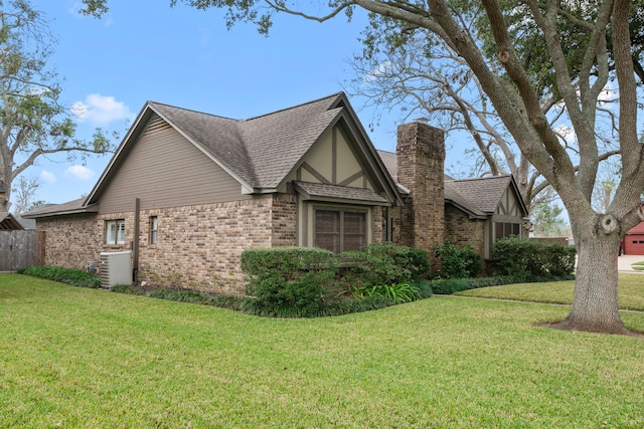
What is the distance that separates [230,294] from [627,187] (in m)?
9.02

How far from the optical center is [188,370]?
5715mm

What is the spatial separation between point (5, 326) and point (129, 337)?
255 cm

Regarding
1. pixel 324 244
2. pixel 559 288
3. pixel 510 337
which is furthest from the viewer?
pixel 559 288

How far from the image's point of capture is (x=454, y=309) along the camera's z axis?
10.8 metres

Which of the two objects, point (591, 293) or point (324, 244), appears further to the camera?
point (324, 244)

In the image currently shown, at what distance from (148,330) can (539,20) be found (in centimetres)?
949

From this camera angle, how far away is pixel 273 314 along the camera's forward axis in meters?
9.89

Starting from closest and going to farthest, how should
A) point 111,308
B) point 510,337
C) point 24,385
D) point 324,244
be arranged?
point 24,385
point 510,337
point 111,308
point 324,244

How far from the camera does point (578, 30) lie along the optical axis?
12.6 meters

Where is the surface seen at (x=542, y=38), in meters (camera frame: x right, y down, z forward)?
(5.99, -4.78, 12.98)

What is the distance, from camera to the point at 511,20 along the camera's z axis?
1309 centimetres

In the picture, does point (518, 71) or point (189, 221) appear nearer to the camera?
point (518, 71)

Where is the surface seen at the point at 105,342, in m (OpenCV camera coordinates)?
(-3.26, 1.92, 7.20)

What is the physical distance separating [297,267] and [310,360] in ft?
12.6

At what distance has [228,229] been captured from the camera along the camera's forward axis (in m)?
12.6

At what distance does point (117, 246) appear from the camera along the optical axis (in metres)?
16.8

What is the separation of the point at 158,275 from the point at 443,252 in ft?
31.8

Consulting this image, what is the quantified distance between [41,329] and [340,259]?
692 cm

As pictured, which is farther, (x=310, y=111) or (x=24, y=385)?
(x=310, y=111)

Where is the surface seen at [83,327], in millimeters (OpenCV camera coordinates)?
(-4191, 1976, 8391)

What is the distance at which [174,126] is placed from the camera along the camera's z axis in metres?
13.8

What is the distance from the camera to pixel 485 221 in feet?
63.7
